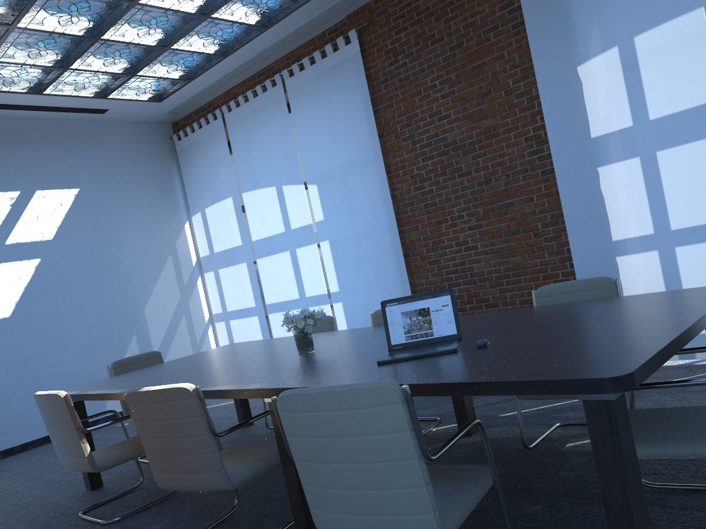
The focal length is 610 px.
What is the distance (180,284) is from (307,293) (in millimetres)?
2318

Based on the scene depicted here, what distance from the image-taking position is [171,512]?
3.92m

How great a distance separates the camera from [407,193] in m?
6.48

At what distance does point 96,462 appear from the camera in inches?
157

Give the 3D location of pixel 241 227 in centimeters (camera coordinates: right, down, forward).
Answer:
(-152, -84, 834)

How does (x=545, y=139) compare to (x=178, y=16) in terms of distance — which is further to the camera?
(x=178, y=16)

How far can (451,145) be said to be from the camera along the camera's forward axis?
603 cm

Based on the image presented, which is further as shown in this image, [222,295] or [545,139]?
[222,295]

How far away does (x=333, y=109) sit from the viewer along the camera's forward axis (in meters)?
6.89

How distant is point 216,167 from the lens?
850 cm

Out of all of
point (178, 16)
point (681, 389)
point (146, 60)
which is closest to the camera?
point (681, 389)

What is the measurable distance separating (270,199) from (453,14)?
10.6ft

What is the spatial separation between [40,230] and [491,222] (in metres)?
5.52

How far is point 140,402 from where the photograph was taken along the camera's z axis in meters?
3.07

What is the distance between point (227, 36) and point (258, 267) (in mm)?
2943

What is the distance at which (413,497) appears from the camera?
1.97 meters

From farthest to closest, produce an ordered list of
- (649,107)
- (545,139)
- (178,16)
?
(178,16) → (545,139) → (649,107)

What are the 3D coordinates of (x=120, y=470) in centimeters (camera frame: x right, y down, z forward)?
(-202, 158, 531)

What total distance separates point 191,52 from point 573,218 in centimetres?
446

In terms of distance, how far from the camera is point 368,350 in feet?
11.5

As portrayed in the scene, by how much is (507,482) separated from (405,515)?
1.45 metres

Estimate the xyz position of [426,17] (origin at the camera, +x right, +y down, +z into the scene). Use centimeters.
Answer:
(72, -266, 599)

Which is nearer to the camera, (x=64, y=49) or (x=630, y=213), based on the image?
(x=630, y=213)
